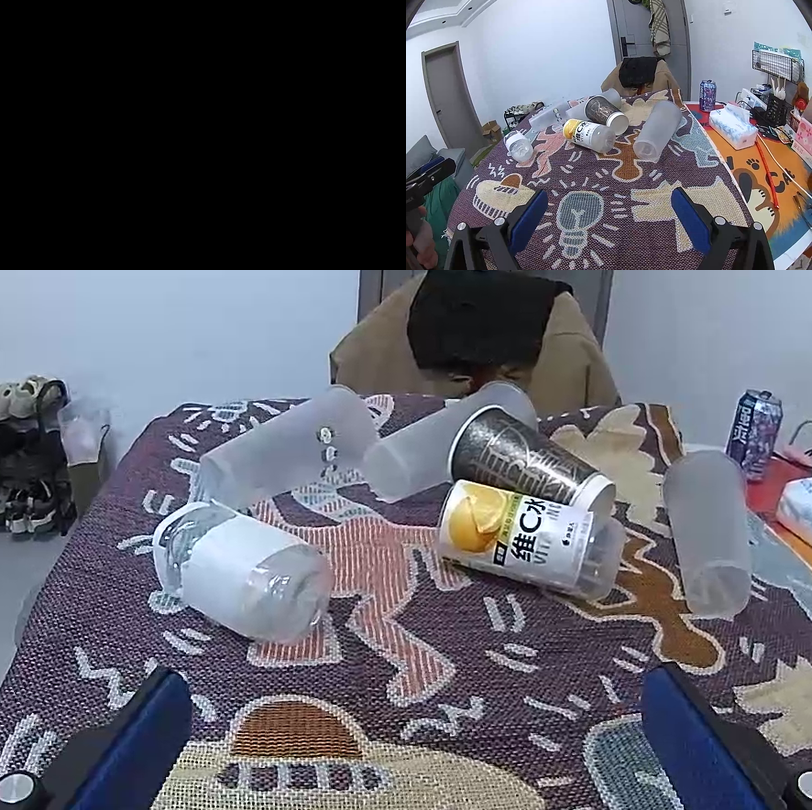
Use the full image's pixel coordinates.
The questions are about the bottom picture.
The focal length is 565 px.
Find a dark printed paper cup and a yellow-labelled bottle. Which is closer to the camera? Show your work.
Dark printed paper cup: pixel (529, 467), depth ≈ 46.8 cm
Yellow-labelled bottle: pixel (529, 544), depth ≈ 38.5 cm
Comparison: 38.5 < 46.8
Closer to the camera: yellow-labelled bottle
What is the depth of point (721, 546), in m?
0.386
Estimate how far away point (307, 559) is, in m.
0.331
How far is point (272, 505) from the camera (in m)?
0.498
